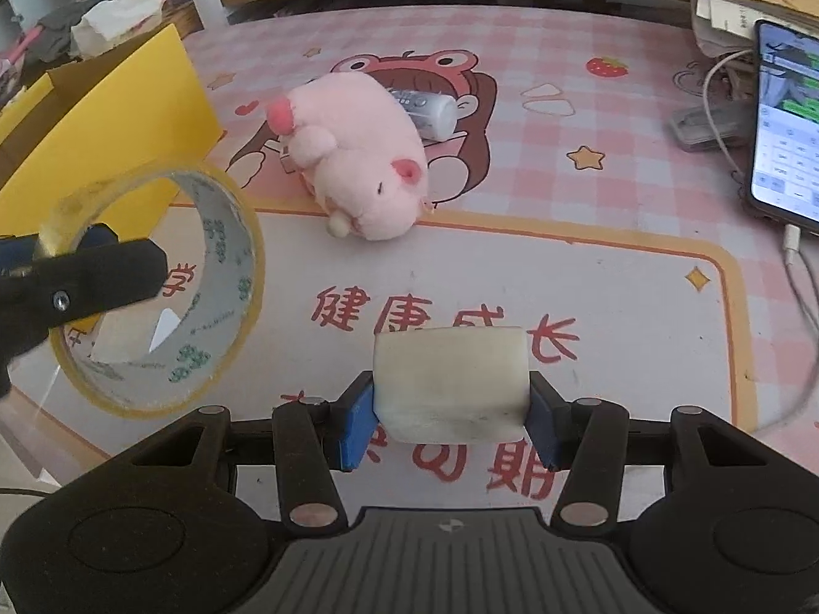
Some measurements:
**Question:** Would a ruler show the pink plush toy as wider than 140 millimetres?
**Answer:** no

**Question:** How far off is the phone at (794, 183) from whoever took this picture?
**Answer:** around 225 millimetres

**Question:** How far into the scene is the pink plush toy, counting from the camera?
**Answer:** around 232 millimetres

